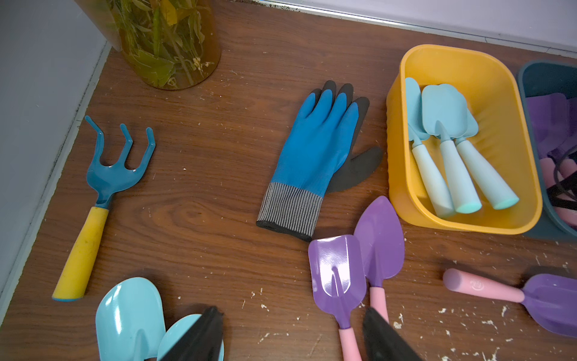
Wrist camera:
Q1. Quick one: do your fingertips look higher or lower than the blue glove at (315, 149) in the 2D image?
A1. lower

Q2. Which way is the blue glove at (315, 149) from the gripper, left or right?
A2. right

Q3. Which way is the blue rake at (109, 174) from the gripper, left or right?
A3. left

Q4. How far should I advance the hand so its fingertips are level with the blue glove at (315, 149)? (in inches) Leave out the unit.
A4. 9.0

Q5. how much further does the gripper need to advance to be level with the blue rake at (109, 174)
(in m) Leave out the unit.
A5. 0.200

